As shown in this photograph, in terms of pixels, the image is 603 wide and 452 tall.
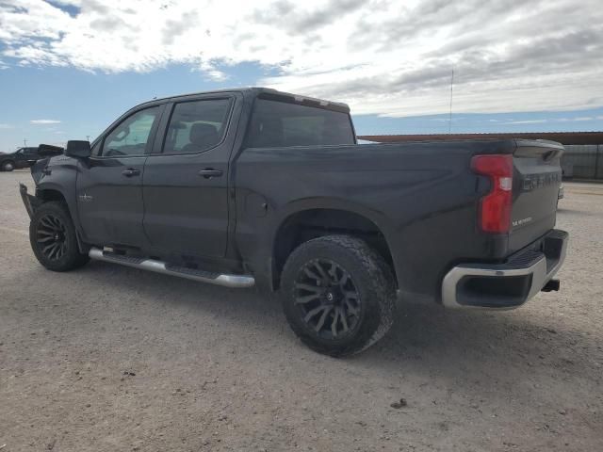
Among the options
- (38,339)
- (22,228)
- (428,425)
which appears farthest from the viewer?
(22,228)

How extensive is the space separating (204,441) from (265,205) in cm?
174

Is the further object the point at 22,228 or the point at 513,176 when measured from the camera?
the point at 22,228

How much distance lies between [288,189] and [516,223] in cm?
153

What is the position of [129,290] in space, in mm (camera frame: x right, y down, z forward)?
(-1777, 667, 4930)

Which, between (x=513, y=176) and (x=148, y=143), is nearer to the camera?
(x=513, y=176)

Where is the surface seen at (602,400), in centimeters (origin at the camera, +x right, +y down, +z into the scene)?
(177, 103, 280)

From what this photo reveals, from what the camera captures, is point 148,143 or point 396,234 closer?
point 396,234

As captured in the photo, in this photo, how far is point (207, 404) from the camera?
2734 millimetres

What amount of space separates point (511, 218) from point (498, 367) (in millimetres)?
1083

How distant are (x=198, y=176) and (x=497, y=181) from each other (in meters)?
2.35

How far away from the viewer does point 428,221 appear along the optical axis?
290 cm

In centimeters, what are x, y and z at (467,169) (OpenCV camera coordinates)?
(95, -33, 273)

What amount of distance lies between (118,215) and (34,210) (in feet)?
5.91

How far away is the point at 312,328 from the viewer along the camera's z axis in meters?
3.39

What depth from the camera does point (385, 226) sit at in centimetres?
306

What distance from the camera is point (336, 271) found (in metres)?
3.29

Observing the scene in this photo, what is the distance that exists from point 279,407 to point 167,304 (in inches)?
83.9

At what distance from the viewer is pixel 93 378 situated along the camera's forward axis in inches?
119

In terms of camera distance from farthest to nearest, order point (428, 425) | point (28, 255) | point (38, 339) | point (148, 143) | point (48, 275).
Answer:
point (28, 255) > point (48, 275) > point (148, 143) > point (38, 339) > point (428, 425)

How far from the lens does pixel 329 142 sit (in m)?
4.80

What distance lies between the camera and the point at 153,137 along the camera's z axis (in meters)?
4.51

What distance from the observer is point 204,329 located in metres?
3.90
